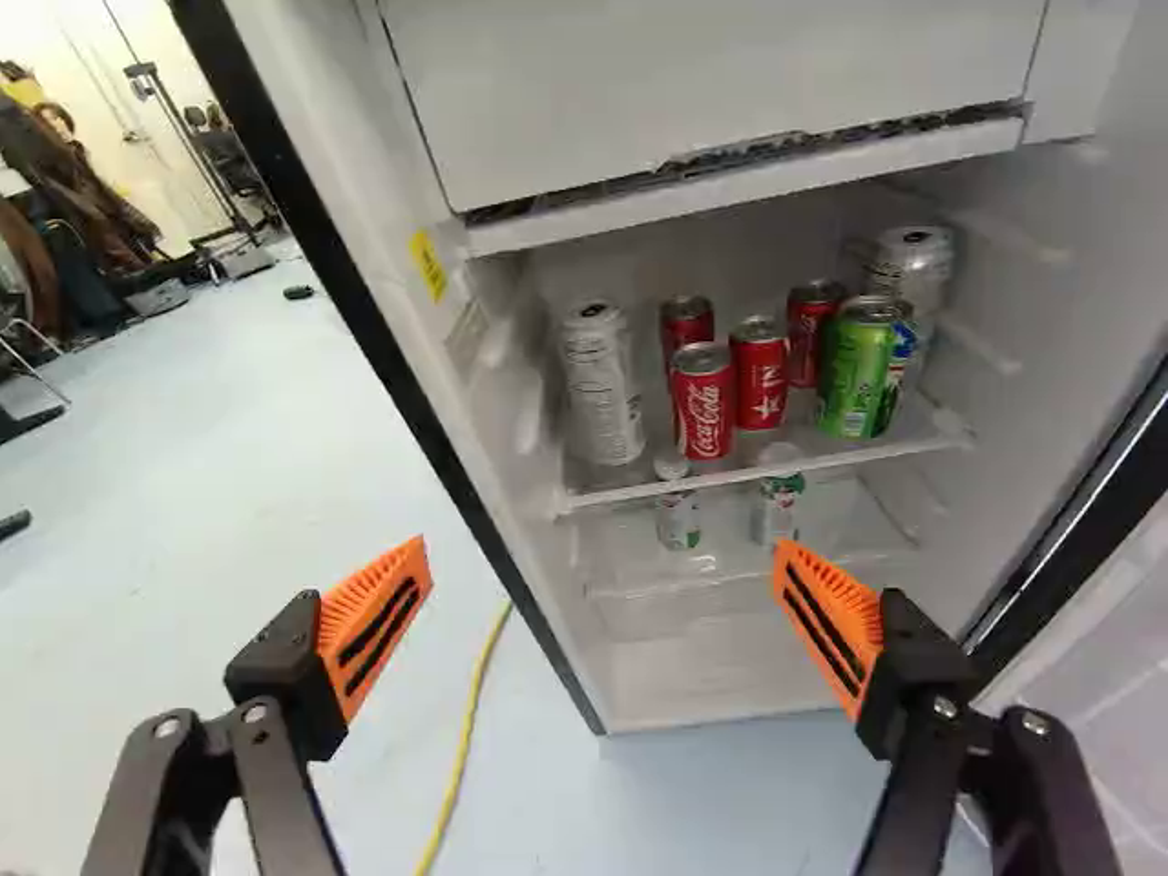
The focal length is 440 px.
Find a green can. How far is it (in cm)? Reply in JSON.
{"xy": [862, 338], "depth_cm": 34.8}
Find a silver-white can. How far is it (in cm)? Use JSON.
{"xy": [594, 329], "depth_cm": 35.5}
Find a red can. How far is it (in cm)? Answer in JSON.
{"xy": [756, 342], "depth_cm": 39.0}
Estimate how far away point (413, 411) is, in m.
0.252
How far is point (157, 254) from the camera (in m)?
3.483
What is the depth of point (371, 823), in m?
0.582
